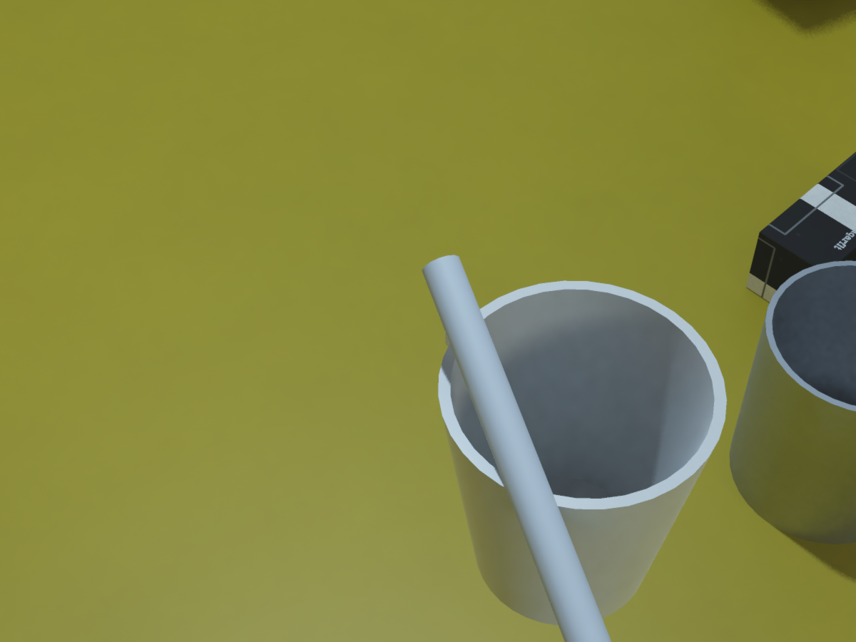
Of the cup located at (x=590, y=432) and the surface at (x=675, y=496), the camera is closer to the surface at (x=675, y=496).
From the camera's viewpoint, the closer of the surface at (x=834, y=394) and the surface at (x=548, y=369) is the surface at (x=548, y=369).
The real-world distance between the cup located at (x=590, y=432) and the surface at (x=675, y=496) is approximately 2.7 inches.
